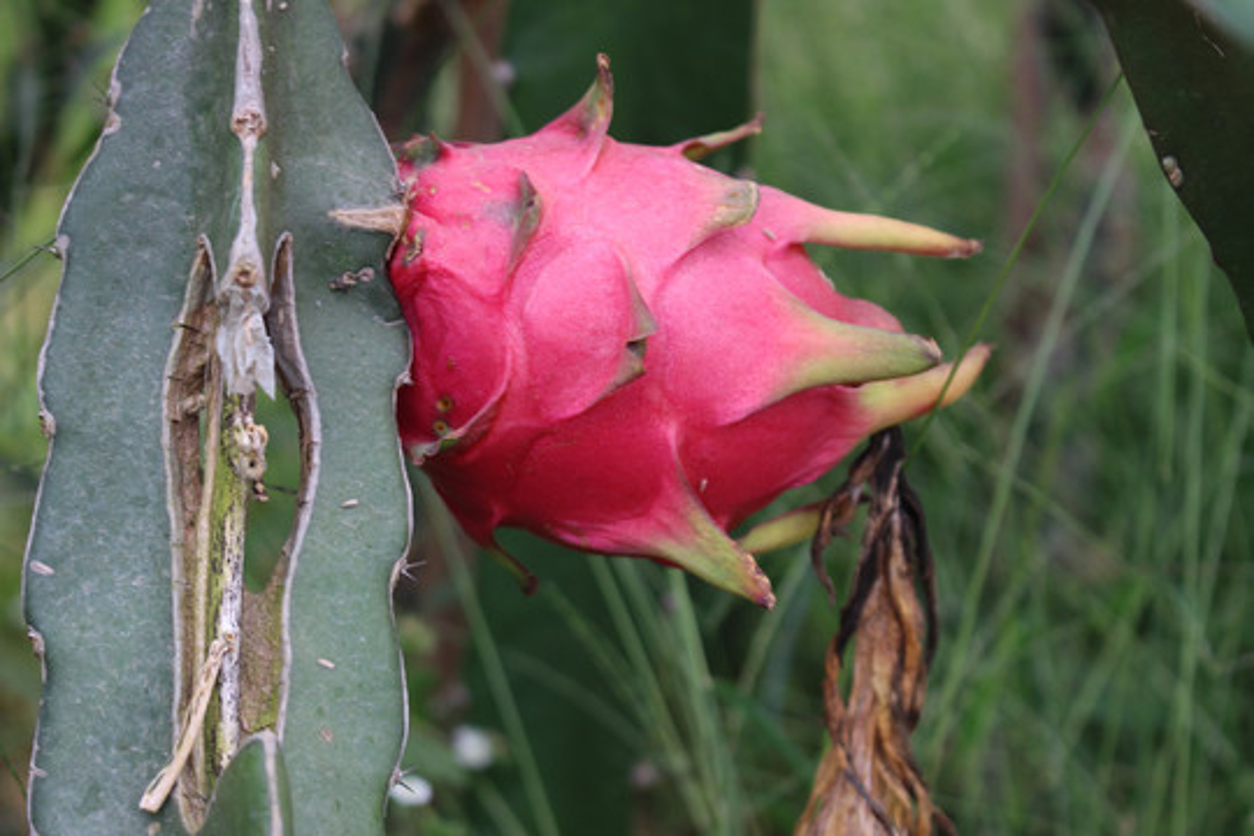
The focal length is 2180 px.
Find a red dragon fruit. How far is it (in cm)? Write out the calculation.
Location: (637, 340)
Opposite edges: (395, 284), (957, 395)
Size in the image = √((957 - 395)² + (395 - 284)²) = 573 px
True size ≈ 13.5 cm
Distance from the camera = focal length · true size / size in the image = 2180 · 13.5 / 573 = 51.4 cm
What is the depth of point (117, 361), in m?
0.50
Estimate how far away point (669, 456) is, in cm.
51.0
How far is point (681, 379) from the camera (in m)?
0.51
